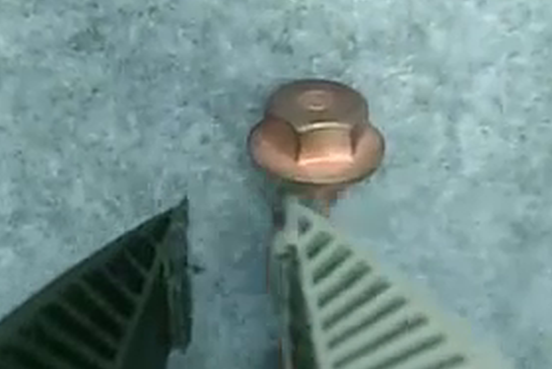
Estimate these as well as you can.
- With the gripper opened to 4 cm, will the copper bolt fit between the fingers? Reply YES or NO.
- YES
